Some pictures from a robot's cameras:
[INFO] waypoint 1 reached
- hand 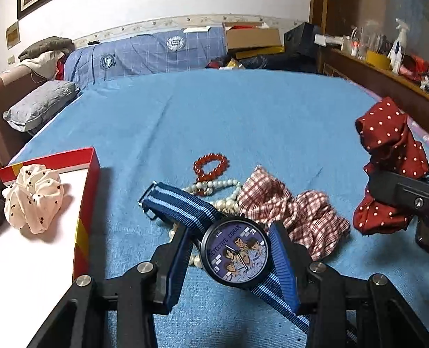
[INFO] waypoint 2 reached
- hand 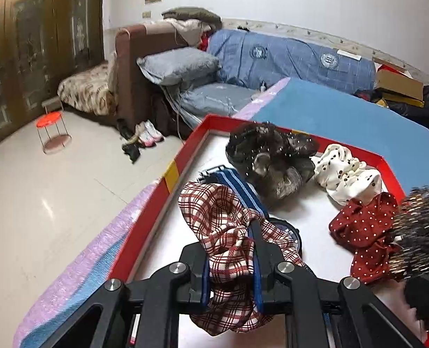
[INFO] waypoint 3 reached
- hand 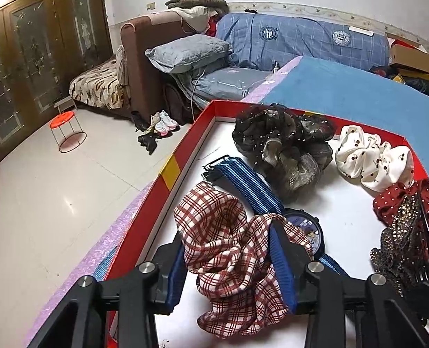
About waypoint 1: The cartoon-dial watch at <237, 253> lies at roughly 11cm from the camera.
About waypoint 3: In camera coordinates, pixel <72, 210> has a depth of 124cm.
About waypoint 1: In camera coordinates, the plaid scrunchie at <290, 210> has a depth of 15cm.
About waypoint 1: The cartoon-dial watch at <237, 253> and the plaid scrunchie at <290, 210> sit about 6cm from each other.
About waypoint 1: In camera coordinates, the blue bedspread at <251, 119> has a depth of 34cm.
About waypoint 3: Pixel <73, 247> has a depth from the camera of 103cm.
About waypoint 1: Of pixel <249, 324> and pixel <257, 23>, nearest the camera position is pixel <249, 324>.
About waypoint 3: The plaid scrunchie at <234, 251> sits 10cm from the camera.
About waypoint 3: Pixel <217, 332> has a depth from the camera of 9cm.
